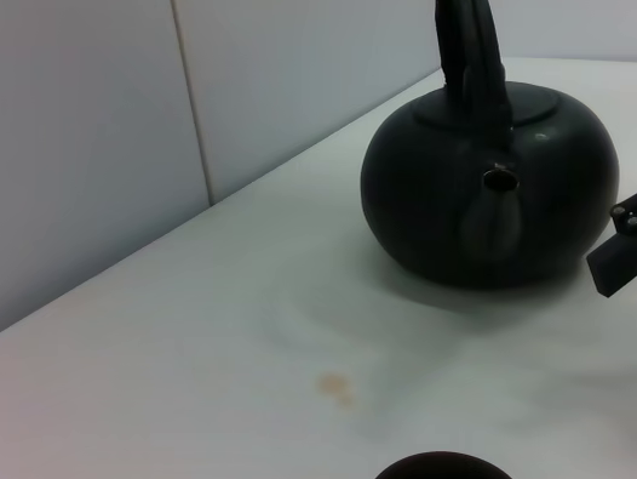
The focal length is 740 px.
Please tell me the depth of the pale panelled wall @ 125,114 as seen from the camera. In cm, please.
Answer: 45.6 cm.
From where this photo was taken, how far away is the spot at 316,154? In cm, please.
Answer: 59.0 cm.
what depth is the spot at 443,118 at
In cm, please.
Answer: 35.0 cm.
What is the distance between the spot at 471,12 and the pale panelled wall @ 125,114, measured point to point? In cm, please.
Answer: 23.3 cm.
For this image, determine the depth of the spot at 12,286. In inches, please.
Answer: 16.5 in.
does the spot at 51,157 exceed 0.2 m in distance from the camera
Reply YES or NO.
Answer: YES.
